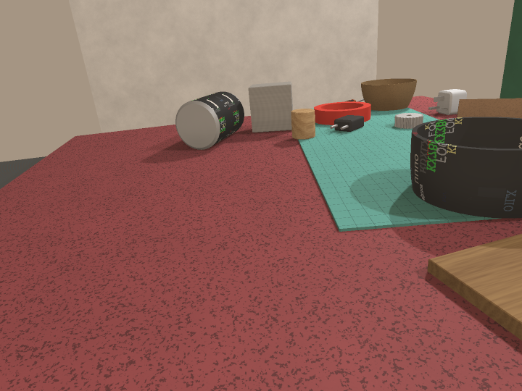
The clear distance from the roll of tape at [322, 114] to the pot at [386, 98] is 3.8 centimeters.
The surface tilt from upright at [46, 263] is 90 degrees.
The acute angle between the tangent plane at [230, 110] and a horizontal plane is 70 degrees.
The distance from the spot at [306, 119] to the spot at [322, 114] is 10.7 centimeters.
